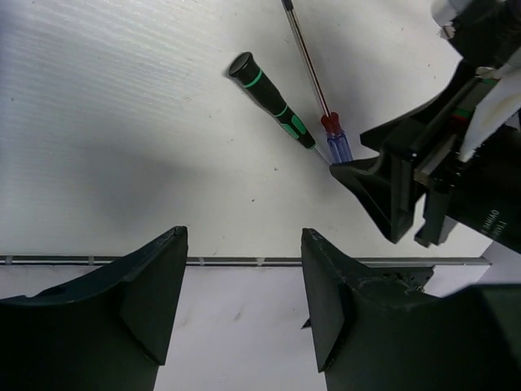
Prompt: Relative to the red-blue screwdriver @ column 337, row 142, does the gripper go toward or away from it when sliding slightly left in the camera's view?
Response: Away from.

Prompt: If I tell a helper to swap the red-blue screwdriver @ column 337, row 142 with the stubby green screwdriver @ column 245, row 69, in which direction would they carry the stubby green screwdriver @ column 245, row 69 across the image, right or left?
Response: Right.

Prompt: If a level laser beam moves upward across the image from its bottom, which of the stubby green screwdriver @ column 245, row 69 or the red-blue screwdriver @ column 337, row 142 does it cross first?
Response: The red-blue screwdriver.

